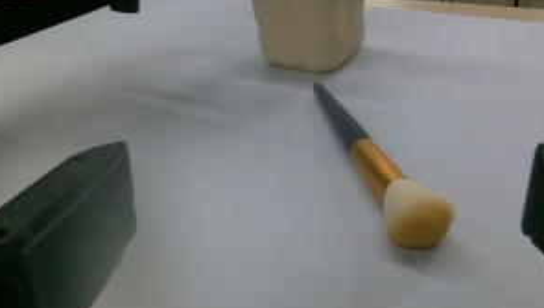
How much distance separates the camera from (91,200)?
7.2 cm

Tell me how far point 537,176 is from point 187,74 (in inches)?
13.63

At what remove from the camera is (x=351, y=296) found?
179mm

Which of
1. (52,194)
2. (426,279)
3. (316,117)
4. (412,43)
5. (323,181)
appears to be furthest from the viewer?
(412,43)

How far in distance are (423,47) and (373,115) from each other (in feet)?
0.412

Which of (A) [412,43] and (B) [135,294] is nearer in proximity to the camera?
(B) [135,294]

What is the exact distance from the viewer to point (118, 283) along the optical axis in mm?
204

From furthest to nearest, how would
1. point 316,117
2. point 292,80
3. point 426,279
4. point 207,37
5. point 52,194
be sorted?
point 207,37, point 292,80, point 316,117, point 426,279, point 52,194

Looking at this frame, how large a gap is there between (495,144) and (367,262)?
12.1 centimetres

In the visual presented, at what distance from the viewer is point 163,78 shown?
39.0cm

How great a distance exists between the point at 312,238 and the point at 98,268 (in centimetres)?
14.3

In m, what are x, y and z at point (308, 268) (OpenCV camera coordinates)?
(0.018, 0.054, 0.194)

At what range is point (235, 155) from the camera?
0.897 ft

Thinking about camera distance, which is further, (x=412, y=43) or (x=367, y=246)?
(x=412, y=43)

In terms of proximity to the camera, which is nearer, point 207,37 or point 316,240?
point 316,240

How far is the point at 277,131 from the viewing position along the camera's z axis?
28.9cm

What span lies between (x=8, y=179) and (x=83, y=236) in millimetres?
268

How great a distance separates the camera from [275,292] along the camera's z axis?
0.187 meters

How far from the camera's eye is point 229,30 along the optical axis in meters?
0.472

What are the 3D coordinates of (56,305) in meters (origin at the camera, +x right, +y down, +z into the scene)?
(-0.033, 0.023, 0.064)

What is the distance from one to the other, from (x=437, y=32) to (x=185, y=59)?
0.260 meters

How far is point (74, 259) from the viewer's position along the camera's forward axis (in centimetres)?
6.8

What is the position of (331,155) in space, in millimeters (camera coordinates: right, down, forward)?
(38, 1, 258)
